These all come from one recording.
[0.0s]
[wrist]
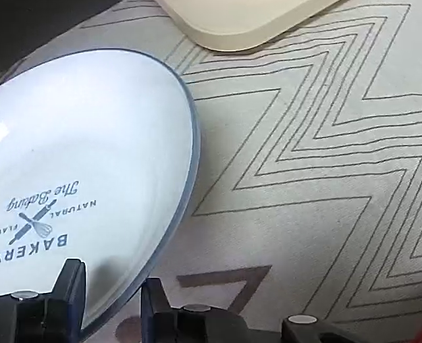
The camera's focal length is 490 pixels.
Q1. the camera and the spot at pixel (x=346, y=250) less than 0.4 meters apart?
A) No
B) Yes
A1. B)

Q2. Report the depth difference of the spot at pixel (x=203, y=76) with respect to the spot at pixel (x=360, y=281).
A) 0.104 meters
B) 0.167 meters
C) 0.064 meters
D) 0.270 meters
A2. C)

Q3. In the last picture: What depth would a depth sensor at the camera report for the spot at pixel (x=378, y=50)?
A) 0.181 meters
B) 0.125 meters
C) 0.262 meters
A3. C)

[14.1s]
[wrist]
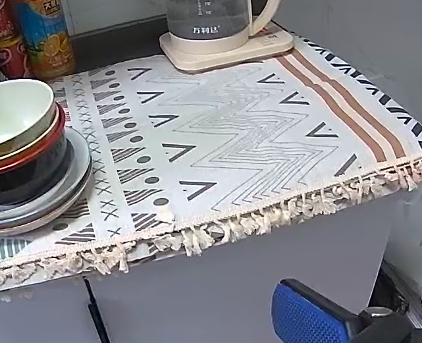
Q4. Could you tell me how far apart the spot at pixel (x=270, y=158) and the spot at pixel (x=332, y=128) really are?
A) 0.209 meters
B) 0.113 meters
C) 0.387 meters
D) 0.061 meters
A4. B)

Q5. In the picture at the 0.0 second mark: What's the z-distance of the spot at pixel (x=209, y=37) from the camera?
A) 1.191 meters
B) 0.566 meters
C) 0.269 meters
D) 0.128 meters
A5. C)

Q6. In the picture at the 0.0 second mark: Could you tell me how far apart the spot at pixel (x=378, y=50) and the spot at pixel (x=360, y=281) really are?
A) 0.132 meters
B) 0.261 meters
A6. A)

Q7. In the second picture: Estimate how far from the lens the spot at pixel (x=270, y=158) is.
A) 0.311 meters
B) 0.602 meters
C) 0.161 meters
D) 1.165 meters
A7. B)

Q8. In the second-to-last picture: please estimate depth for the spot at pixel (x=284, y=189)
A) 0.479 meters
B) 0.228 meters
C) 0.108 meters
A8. B)

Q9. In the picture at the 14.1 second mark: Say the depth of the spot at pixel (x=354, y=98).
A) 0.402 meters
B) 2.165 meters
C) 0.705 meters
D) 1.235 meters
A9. C)

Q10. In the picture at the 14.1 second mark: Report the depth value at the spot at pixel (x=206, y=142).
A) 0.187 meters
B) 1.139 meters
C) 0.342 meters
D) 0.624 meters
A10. D)

